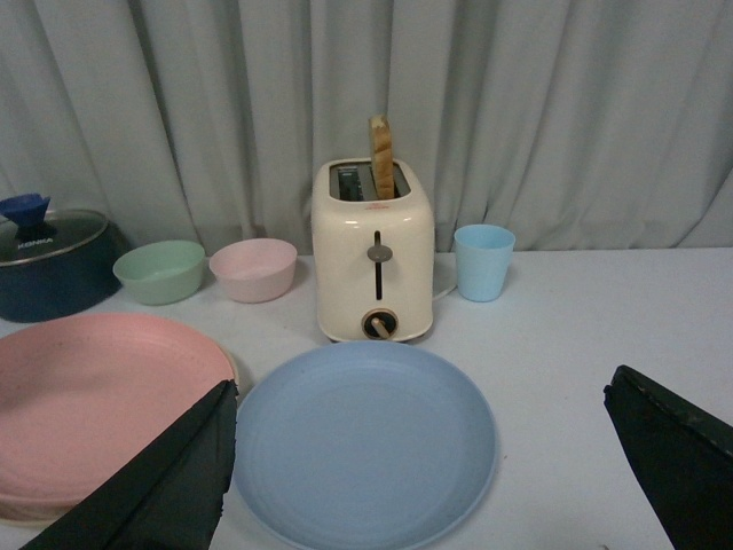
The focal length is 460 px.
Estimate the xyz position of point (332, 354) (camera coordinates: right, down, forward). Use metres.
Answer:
(-0.037, 0.079, 0.489)

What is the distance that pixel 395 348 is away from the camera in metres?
0.489

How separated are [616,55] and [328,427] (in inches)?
22.20

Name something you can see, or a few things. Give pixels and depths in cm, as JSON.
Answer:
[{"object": "blue plate", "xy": [367, 440], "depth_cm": 41.0}]

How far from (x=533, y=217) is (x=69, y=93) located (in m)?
0.654

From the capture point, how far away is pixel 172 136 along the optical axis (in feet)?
2.055

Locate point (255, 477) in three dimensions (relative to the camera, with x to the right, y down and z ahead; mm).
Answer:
(-92, 163, 376)

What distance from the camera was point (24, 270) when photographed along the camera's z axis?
55.1 centimetres

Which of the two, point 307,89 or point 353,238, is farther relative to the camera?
point 307,89

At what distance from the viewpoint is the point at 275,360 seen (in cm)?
51.8

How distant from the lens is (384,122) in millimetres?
509

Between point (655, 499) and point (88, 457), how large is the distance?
1.472 feet

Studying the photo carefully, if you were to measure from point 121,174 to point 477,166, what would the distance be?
19.58 inches

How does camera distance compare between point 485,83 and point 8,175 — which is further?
point 8,175

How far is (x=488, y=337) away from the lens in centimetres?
54.7

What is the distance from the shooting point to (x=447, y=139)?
0.620 meters

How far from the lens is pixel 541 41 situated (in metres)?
0.539

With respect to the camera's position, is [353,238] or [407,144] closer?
[353,238]
